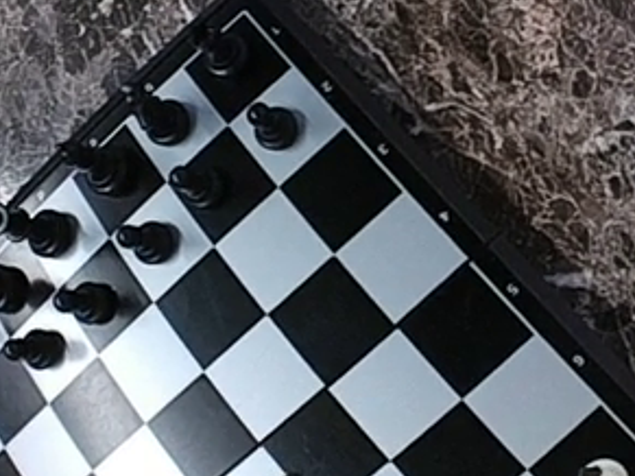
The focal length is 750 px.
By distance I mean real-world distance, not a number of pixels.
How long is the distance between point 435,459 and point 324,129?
0.119 meters

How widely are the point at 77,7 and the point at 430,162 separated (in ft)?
0.606

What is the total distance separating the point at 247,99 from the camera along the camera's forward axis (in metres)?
0.272

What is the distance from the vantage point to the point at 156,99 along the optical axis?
26.9 cm

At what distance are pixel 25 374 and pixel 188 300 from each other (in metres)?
0.081

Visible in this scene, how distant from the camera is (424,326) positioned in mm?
243

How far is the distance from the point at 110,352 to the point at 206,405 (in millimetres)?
43

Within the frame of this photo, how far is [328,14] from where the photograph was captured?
0.937ft

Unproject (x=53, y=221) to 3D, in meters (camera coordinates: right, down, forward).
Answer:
(-0.103, -0.004, 0.281)

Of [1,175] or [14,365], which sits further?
[1,175]

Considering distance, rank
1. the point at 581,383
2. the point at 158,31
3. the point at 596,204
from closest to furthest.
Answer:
1. the point at 581,383
2. the point at 596,204
3. the point at 158,31

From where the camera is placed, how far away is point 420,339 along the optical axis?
0.797 ft

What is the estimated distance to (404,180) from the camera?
251 mm

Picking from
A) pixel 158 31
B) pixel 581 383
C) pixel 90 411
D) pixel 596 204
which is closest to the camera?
pixel 581 383

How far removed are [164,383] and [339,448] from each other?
0.222 feet

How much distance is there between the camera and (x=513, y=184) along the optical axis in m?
0.257

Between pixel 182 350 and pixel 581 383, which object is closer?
pixel 581 383

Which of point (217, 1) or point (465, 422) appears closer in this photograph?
point (465, 422)

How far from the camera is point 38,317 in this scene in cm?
28.6

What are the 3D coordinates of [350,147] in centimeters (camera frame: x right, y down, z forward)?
(1.1, -3.1, 25.8)

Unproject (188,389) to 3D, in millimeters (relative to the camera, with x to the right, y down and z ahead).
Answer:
(-47, 54, 264)

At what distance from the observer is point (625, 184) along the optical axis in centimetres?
24.5

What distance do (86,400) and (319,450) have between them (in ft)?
0.306
